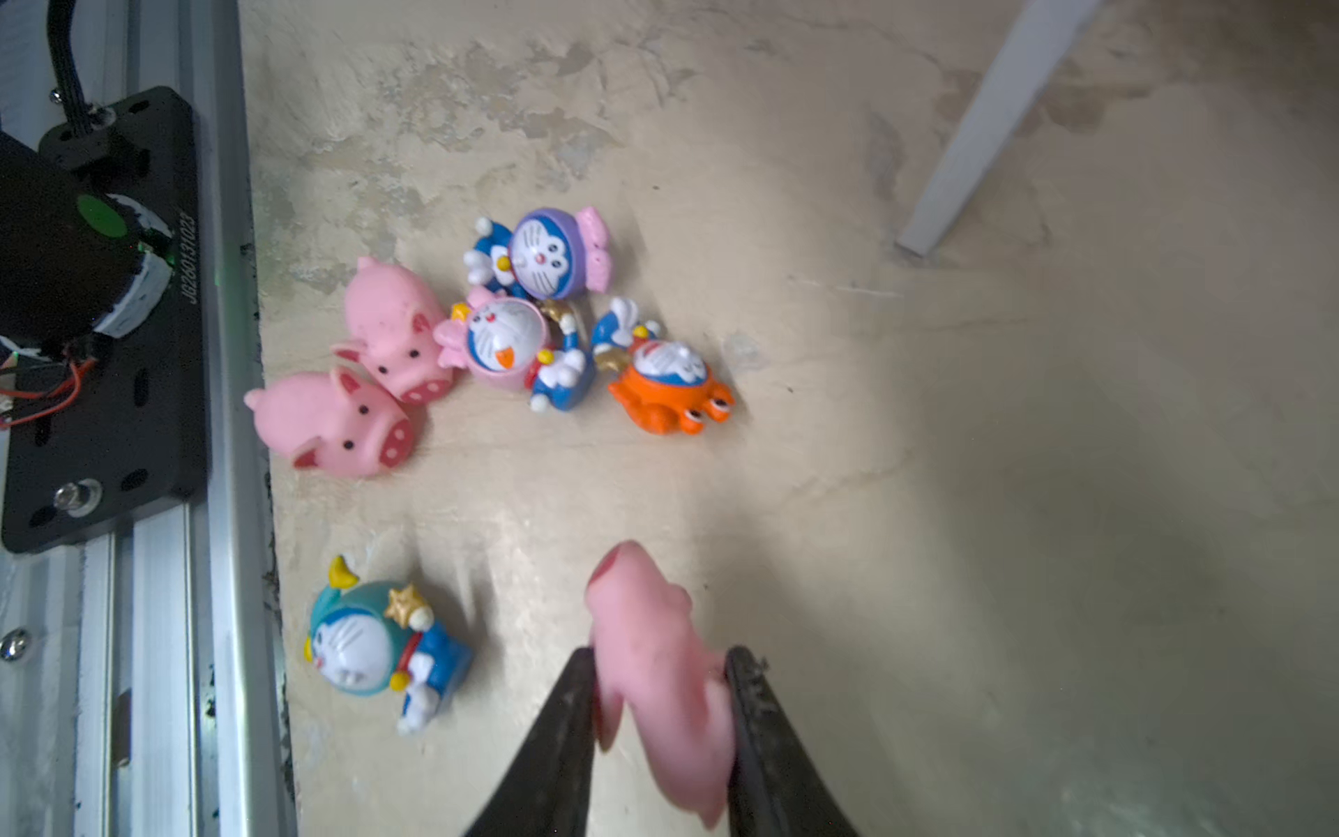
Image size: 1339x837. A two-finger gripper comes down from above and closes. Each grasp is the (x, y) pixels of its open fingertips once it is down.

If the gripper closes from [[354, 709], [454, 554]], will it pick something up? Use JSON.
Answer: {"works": true}

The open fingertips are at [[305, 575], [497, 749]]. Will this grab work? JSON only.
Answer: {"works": true}

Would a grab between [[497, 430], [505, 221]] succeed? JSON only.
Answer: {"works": true}

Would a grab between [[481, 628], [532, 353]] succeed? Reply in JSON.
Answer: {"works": false, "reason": "finger_hits_object"}

